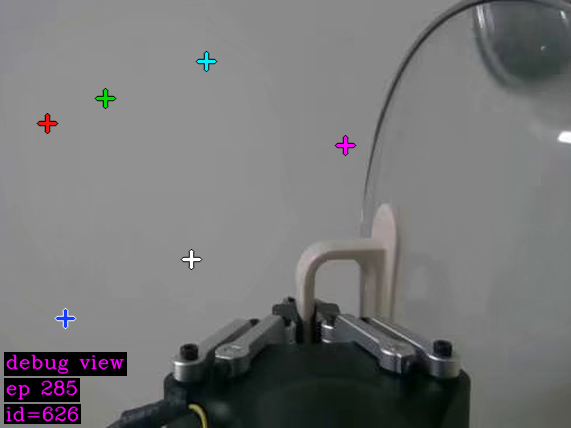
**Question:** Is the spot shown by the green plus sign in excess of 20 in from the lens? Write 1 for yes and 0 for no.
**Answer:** 1

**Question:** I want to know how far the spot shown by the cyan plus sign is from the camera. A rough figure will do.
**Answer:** 23 in

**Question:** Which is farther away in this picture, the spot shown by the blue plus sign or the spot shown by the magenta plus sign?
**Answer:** The spot shown by the blue plus sign

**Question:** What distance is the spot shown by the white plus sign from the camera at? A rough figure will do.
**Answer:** 25 in

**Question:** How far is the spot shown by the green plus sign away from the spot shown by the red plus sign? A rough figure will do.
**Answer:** 5 in

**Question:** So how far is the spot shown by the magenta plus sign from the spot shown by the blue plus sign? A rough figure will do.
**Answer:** 24 in

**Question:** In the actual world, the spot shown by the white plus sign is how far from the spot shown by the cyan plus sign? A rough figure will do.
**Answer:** 13 in

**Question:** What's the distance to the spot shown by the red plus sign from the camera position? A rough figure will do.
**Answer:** 25 in

